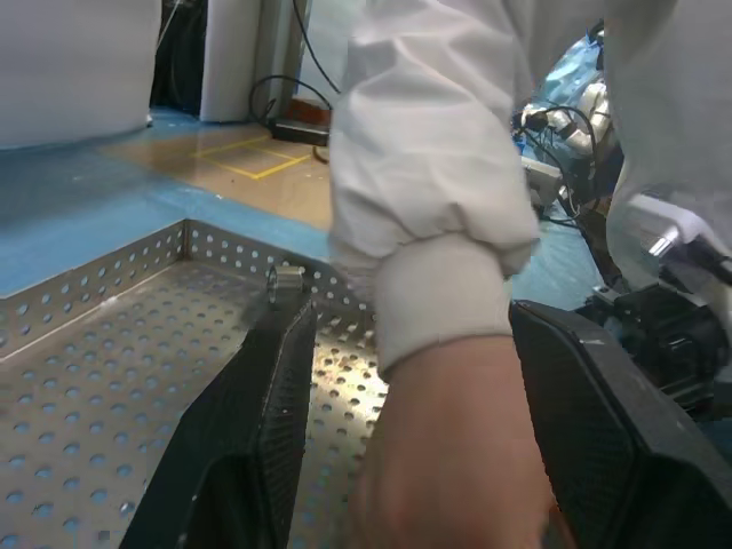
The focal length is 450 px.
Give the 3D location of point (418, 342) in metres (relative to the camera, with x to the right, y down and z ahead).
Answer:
(0.021, 0.028, 0.188)

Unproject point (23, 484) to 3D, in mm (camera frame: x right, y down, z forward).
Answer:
(-150, 91, 192)

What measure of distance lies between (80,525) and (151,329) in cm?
14.2

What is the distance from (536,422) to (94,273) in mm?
311

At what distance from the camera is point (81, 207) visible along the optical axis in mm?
447

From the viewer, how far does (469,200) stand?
0.679 feet

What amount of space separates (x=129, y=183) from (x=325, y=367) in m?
0.38

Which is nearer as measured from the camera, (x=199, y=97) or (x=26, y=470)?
(x=26, y=470)

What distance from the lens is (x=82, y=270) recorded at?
29.5 cm

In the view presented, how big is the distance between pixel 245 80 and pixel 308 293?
0.72 metres

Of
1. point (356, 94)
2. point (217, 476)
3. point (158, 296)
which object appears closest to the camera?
point (217, 476)

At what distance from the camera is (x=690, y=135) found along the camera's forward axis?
31.7 cm

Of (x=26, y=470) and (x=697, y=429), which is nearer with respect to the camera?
(x=697, y=429)

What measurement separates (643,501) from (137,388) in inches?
10.26

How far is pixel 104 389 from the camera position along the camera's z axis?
24.9cm

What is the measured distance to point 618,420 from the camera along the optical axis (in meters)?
0.06

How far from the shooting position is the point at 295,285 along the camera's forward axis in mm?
353

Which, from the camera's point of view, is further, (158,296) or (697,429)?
(158,296)

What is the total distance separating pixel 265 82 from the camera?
967 millimetres

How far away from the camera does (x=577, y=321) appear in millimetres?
85

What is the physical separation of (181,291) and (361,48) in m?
0.23

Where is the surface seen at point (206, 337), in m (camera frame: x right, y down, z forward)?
(-0.112, 0.043, 0.310)

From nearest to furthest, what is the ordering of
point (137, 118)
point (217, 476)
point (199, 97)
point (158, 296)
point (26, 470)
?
point (217, 476), point (26, 470), point (158, 296), point (137, 118), point (199, 97)
